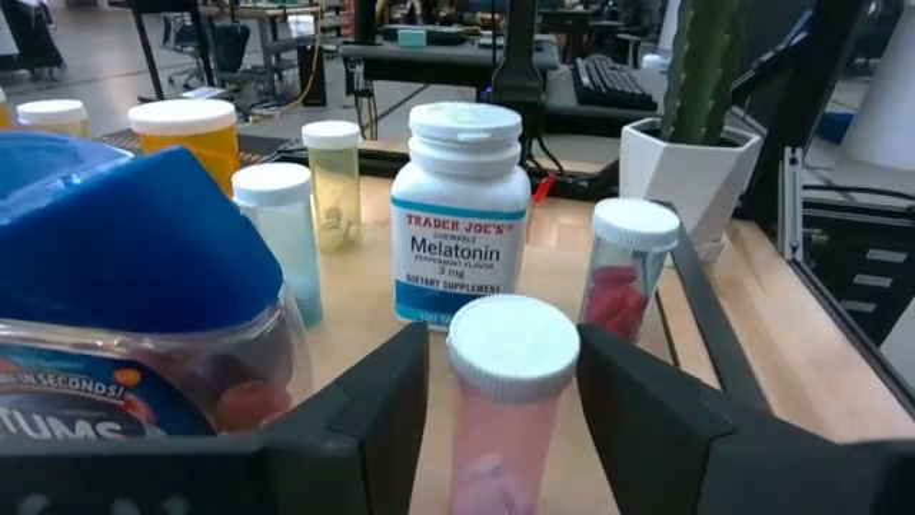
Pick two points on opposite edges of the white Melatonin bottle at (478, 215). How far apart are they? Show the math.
Physical size ≈ 4.9 cm
Edges: (391, 215), (528, 215)
Size in the image = 528 - 391 = 137 px
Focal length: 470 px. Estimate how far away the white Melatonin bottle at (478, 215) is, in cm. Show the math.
Depth = focal length × physical size / size in the image = 470 × 4.9 / 137 = 16.8 cm
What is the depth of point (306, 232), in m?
0.172
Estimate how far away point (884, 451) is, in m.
0.036
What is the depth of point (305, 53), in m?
4.216
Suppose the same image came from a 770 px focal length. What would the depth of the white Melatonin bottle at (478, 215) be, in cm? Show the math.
Depth = focal length × physical size / size in the image = 770 × 4.9 / 137 = 27.5 cm
